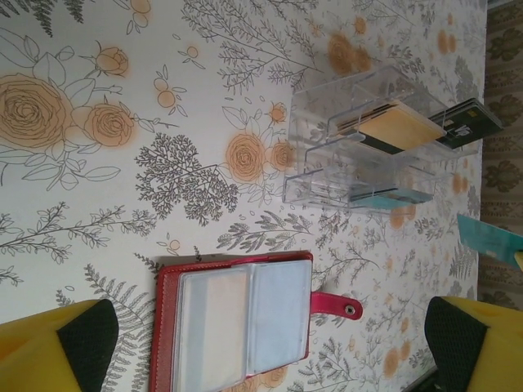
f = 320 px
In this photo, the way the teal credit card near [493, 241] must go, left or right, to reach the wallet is left.
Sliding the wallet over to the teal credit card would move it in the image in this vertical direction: up.
